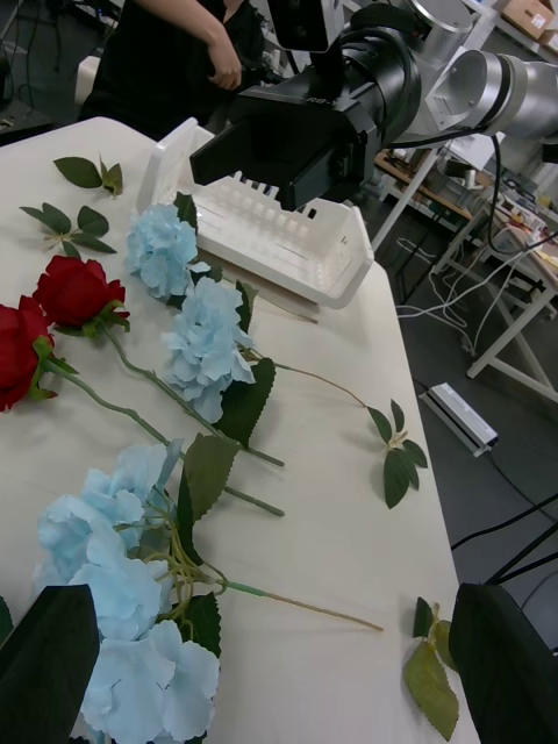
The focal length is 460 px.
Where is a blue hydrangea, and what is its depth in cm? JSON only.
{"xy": [204, 344], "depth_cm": 44.1}
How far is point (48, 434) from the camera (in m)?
0.37
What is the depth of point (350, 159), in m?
0.30
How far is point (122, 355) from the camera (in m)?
0.47
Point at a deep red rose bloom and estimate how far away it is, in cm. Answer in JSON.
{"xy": [18, 360], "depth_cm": 34.8}
